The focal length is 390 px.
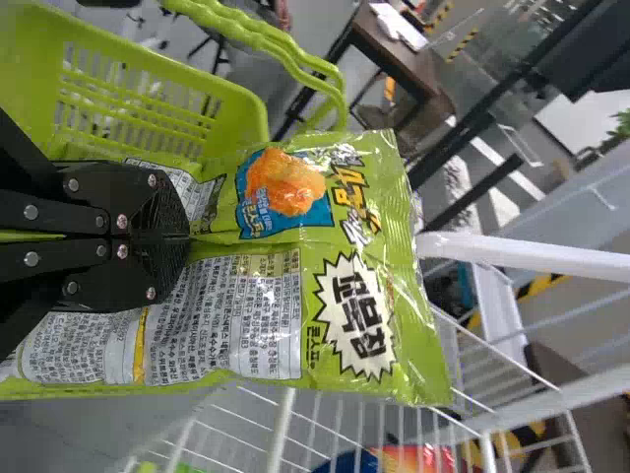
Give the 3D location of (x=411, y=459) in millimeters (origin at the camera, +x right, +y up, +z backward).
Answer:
(91, -223, -380)

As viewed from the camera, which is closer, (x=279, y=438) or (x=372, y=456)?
(x=279, y=438)

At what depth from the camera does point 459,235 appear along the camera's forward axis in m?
0.286

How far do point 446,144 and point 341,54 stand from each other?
0.909m

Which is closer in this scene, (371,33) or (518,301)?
(371,33)

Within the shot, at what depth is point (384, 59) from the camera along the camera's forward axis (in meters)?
1.185

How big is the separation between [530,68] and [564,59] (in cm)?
11.6

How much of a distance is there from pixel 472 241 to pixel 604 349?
1437 mm

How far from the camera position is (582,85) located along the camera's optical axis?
143.5 centimetres

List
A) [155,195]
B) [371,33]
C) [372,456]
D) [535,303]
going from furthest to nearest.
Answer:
[535,303]
[371,33]
[372,456]
[155,195]

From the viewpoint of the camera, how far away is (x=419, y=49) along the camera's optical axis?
1422 millimetres

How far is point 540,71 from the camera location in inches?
59.54

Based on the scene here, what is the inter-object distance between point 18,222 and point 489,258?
270 millimetres

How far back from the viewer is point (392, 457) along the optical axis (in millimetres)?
377

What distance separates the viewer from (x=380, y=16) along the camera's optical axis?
1.358 metres

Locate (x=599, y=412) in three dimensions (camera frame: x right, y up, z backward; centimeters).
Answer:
(75.0, -47.8, -102.8)

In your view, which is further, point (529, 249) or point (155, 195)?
point (529, 249)

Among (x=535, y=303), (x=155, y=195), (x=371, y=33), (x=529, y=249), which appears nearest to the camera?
(x=155, y=195)

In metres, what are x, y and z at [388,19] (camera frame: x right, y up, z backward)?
(0.250, 0.780, -1.395)

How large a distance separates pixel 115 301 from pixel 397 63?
122.3cm

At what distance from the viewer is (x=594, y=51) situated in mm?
1398

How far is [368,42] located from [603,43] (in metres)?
0.905

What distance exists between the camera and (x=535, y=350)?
1.065 metres
